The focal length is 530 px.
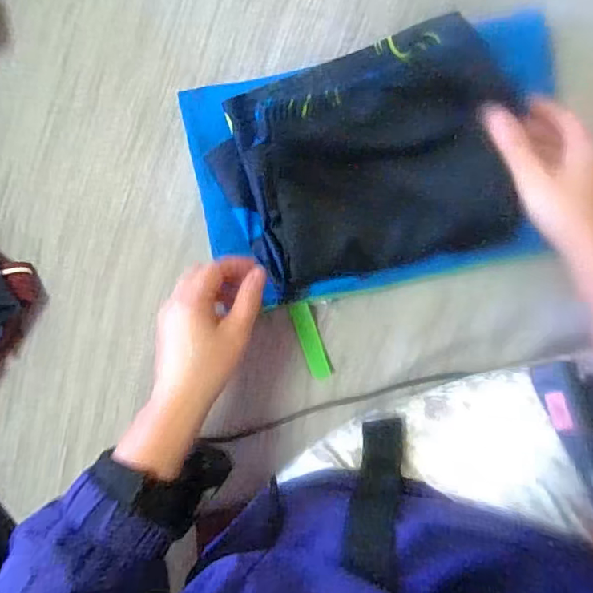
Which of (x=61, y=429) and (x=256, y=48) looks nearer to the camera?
(x=256, y=48)

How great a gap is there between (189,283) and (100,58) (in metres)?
0.261

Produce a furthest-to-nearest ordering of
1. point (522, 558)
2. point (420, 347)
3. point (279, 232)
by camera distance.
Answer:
point (420, 347), point (279, 232), point (522, 558)

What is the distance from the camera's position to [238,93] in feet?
1.431

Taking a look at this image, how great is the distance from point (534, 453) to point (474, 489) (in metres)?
0.052

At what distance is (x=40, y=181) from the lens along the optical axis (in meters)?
0.507

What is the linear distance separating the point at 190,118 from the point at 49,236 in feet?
0.628

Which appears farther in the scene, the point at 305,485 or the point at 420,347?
the point at 420,347

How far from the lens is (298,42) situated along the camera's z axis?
0.464m

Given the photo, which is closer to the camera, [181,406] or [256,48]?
[181,406]

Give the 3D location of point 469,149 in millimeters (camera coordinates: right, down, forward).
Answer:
(132, -112, 400)

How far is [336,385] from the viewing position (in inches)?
20.26

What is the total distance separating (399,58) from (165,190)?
0.238 metres

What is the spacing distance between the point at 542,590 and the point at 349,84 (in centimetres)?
37.3

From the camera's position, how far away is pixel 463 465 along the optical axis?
1.334ft

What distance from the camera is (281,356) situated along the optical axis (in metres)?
0.505

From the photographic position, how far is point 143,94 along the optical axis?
48.7 cm

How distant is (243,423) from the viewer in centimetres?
50.5

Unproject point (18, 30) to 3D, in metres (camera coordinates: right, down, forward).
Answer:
(-0.272, -0.260, 0.501)

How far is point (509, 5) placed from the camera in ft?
1.472

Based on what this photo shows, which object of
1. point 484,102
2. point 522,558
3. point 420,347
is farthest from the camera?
point 420,347

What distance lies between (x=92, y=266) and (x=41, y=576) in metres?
0.278

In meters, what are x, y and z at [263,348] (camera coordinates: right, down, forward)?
(-0.032, 0.049, 0.501)
